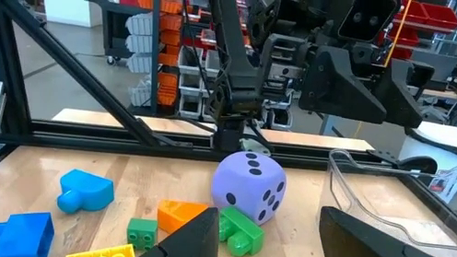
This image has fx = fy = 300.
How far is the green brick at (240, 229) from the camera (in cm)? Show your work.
Physical span ~ 4.5 cm
Edges: (227, 246), (250, 218)
Span in the image = sqrt((250 - 227)**2 + (246 - 218)**2) = 36 px
Depth = focal length * physical span / span in the image = 300 * 4.5 / 36 = 37.5 cm
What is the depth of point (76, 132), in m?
0.538
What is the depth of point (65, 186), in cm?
37.8
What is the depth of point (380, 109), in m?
0.223
